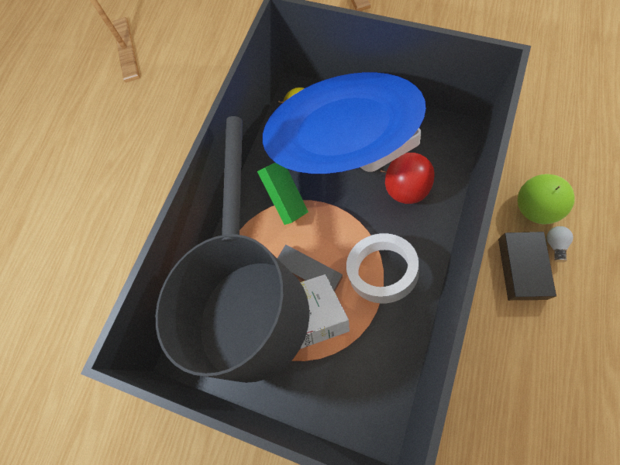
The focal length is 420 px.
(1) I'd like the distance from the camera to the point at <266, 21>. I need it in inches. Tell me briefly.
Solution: About 26.1 inches.
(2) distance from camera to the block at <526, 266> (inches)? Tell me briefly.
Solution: Approximately 24.5 inches.
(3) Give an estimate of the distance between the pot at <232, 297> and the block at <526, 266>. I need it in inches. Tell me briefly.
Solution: About 17.1 inches, straight-line.
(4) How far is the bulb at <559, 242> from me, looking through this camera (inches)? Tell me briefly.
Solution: Depth: 24.9 inches.
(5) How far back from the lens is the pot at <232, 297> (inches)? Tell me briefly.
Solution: Around 23.3 inches.
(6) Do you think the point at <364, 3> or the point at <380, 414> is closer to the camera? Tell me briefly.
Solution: The point at <380, 414> is the nearer one.
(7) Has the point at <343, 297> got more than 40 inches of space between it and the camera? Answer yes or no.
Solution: No
